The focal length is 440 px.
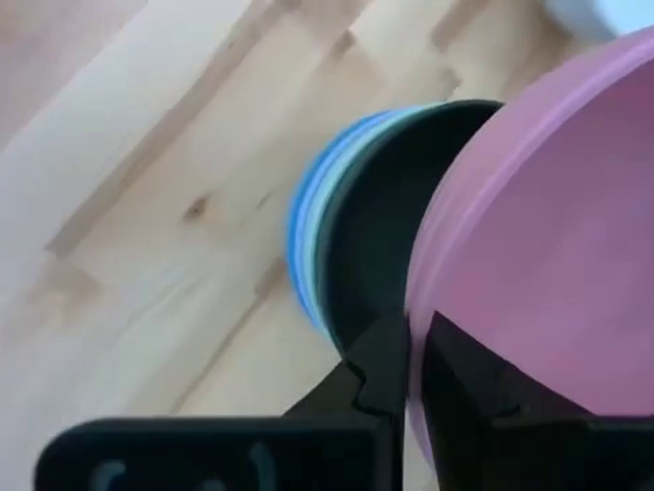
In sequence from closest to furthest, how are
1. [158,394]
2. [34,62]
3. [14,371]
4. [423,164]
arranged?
[423,164] < [34,62] < [14,371] < [158,394]

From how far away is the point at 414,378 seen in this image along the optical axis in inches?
3.60

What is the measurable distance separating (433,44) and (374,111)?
6.9cm

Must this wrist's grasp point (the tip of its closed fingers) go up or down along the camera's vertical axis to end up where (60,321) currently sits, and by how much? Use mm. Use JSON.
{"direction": "down", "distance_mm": 24}

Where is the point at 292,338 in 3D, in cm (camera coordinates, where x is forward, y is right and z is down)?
(32.0, -2.4, 6.7)

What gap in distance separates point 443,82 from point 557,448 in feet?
1.070

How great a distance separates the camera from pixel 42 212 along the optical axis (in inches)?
10.10

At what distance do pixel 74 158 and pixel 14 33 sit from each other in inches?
2.54

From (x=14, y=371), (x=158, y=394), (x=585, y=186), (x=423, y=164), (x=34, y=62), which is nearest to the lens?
(x=585, y=186)

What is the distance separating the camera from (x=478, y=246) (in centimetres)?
11.5

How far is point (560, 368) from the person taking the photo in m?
0.136

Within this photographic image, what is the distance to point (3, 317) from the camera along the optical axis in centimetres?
25.9

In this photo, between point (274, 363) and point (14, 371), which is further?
point (274, 363)

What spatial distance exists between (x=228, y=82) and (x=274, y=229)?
9.6 centimetres

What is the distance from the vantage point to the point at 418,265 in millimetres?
96

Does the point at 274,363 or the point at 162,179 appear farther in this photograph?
the point at 274,363

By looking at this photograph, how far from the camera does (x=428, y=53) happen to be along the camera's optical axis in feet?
1.036

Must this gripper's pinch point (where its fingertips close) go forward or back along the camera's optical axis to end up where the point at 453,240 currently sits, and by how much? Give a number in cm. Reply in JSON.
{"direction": "back", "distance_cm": 2.4}

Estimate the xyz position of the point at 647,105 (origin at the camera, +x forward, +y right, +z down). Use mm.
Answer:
(104, 81, -35)

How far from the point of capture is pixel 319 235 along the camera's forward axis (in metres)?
0.189

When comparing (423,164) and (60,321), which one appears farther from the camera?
(60,321)

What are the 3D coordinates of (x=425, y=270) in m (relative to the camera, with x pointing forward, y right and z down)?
(0.092, 0.021, 0.005)

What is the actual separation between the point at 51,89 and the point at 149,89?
4.7 cm

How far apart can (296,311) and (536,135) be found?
257 millimetres

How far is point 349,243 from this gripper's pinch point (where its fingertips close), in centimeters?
8.3

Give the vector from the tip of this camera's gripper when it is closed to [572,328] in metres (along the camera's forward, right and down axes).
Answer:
(0.028, 0.059, 0.007)

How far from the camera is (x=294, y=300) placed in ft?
1.033
